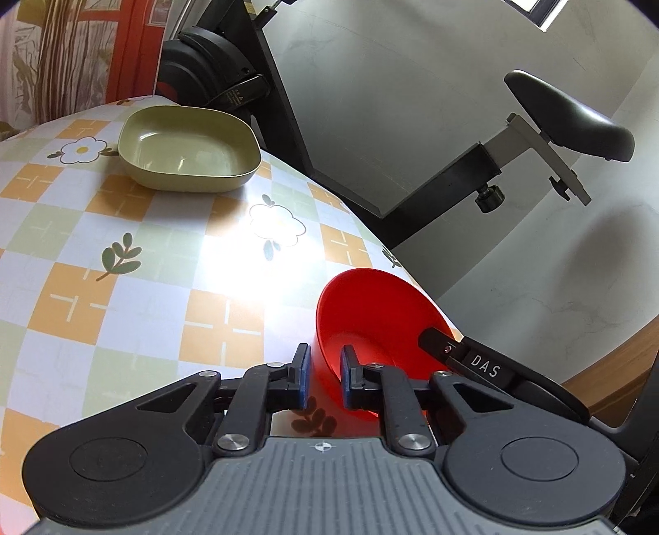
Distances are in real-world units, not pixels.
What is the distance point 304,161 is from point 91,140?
1.327ft

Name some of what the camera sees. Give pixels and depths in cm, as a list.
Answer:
- tabletop (124, 264): 19.2 cm
- red bowl (371, 321): 22.2 cm
- green bowl (188, 148): 30.3 cm

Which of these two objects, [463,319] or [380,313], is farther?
[463,319]

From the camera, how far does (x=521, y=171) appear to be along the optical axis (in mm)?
659

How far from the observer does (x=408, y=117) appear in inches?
27.94

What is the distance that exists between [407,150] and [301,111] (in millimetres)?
324

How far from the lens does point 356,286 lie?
207 millimetres

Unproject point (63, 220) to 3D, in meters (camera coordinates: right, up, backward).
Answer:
(-0.214, 0.048, -0.183)

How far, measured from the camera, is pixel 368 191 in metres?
0.870

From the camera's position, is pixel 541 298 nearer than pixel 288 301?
No

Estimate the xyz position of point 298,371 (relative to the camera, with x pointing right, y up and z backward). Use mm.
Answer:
(-9, -34, -108)

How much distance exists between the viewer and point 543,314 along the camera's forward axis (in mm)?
472

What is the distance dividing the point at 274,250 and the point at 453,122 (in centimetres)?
67.3

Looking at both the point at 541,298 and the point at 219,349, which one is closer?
the point at 219,349

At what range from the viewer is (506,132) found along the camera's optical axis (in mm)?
401

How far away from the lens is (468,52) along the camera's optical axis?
0.540 meters

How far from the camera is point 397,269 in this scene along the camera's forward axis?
13.54 inches

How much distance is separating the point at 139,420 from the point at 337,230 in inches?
11.56
